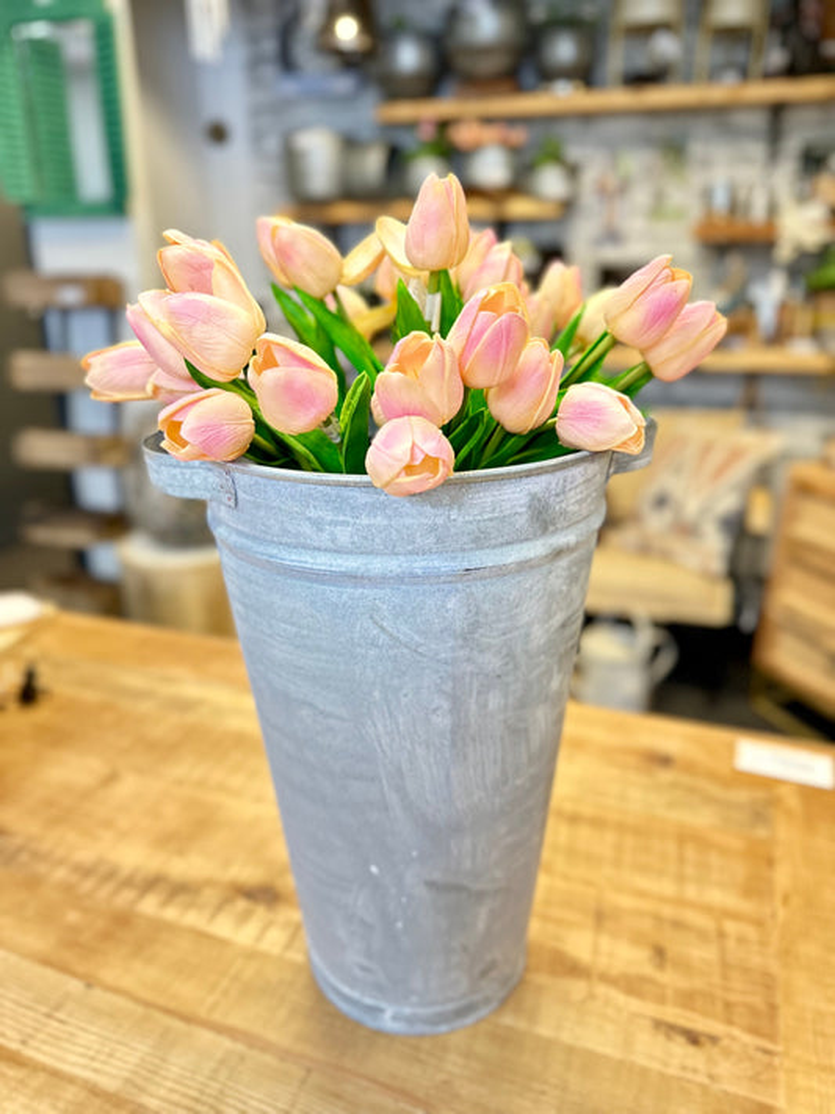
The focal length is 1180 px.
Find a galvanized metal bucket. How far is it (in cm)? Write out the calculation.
Pixel: (409, 707)
Opposite edges: (395, 500), (428, 1031)
Apparent size = sqrt((428 - 395)**2 + (1031 - 500)**2) = 532 px
Actual size ~ 33.0 cm
Distance = focal length * actual size / apparent size = 1180 * 33.0 / 532 = 73.2 cm
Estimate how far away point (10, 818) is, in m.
1.051
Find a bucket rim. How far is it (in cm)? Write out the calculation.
Pixel: (453, 480)
Opposite edges: (148, 452), (646, 461)
Apparent size = sqrt((646 - 148)**2 + (461 - 452)**2) = 498 px
Actual size ~ 28.0 cm
Distance = focal length * actual size / apparent size = 1180 * 28.0 / 498 = 66.3 cm
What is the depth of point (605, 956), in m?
0.893
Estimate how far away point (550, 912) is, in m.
0.939
